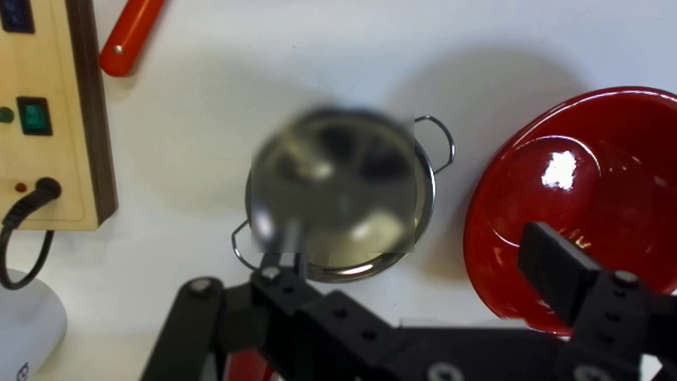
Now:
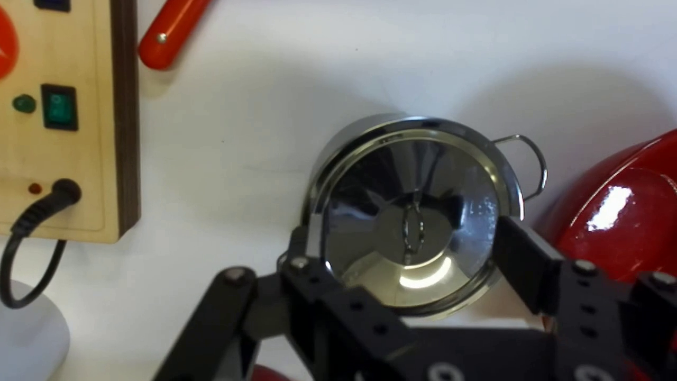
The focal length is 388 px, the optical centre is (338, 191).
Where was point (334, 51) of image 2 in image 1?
[274, 49]
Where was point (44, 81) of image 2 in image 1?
[19, 94]
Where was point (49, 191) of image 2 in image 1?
[33, 188]
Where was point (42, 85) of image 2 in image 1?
[17, 98]
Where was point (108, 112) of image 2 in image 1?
[77, 118]
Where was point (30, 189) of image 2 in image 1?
[17, 188]
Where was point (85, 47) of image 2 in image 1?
[51, 62]
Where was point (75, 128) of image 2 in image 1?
[49, 133]
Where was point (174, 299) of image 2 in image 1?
[155, 277]
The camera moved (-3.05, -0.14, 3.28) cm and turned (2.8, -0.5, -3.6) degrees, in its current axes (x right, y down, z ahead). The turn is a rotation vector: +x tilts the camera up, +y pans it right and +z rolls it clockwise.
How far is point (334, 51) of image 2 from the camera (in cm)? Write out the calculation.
Match in image 1: (274, 49)
Lens distortion: small
With the camera's turn undone = (274, 49) rotated by (-2.8, 0.5, 3.6) degrees = (287, 67)
Shift in x = 287 - 334 = -47 px
Pixels from centre = 287 - 338 = -51 px
Depth = (focal length · move right - pixels from centre · move ahead) / shift = (388 · (-3.05) - (-51) · 3.28) / (-47) = (-1183.4 - (-167.28)) / (-47) = -1016.12 / (-47) = 21.6 cm
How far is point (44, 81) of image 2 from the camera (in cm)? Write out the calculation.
Match in image 1: (19, 94)
Lens distortion: small
With the camera's turn undone = (19, 94) rotated by (-2.8, 0.5, 3.6) degrees = (34, 95)
Shift in y = 95 - 81 = 14 px
Pixels from centre = 95 - 191 = -96 px
Depth = (focal length · move down - pixels from centre · move ahead) / shift = (388 · (-0.14) - (-96) · 3.28) / 14 = (-54.32 - (-314.88)) / 14 = 260.56 / 14 = 18.6 cm
